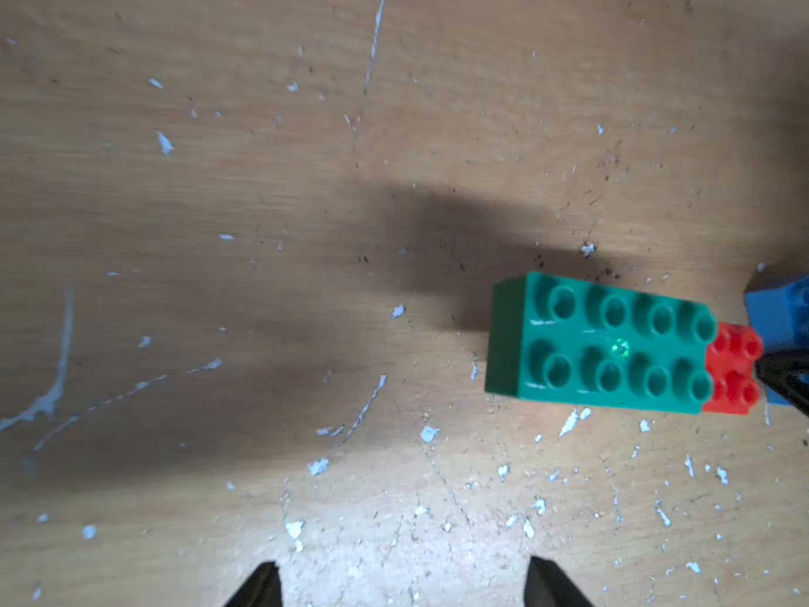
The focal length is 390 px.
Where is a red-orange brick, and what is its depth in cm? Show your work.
Position in the image: (731, 370)
Endpoints: (731, 414), (735, 325)
Apparent span = √((735 − 731)² + (414 − 325)²) = 89 px
Actual span ≈ 3.2 cm
Distance = focal length × actual span ÷ apparent span = 390 × 3.2 ÷ 89 = 14.0 cm
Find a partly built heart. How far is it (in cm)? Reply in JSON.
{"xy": [626, 353], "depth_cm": 11.7}
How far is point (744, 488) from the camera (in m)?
0.23
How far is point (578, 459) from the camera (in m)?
0.20
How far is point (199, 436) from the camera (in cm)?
15.2
